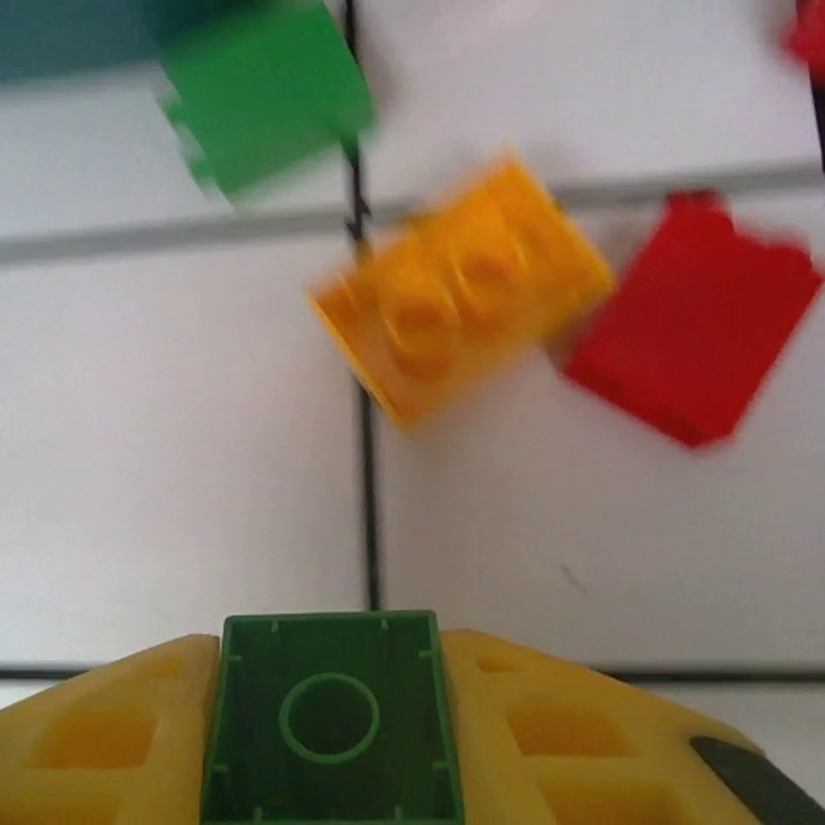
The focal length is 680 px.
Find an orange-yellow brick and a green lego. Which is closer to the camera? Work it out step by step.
Orange-yellow brick: pixel (487, 275), depth ≈ 12.5 cm
Green lego: pixel (330, 731), depth ≈ 9.4 cm
Compare the depths: 9.4 < 12.5
Closer: green lego
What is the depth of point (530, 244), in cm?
12.4
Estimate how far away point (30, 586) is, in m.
0.153
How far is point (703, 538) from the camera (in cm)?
13.3
